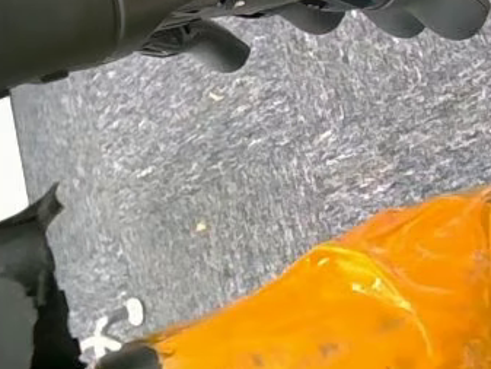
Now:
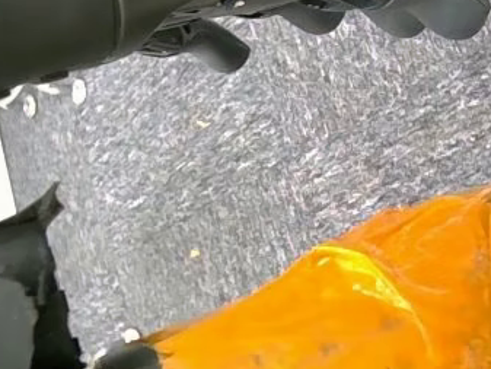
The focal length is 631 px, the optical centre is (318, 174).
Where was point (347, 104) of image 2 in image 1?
[365, 86]
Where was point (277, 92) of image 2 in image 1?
[293, 70]
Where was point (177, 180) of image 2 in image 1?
[186, 152]
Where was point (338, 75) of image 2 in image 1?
[357, 56]
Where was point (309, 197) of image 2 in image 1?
[321, 179]
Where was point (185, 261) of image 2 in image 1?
[191, 234]
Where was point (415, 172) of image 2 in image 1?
[431, 161]
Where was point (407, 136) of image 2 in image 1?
[424, 123]
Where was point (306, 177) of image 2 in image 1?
[319, 158]
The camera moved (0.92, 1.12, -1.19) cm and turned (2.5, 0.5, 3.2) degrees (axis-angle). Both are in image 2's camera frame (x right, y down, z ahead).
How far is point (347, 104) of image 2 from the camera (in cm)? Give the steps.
In image 1: (365, 86)
Lens distortion: small
With the camera's turn undone = (365, 86) rotated by (-2.5, -0.5, -3.2) degrees = (355, 112)
Parallax in x = 355 - 347 = 8 px, too small to triangulate
Depth: about 79.7 cm
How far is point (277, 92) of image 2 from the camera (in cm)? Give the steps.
In image 1: (293, 70)
Lens distortion: small
With the camera's turn undone = (293, 70) rotated by (-2.5, -0.5, -3.2) degrees = (283, 100)
Parallax in y = 100 - 92 = 8 px, too small to triangulate
Depth: about 87.6 cm
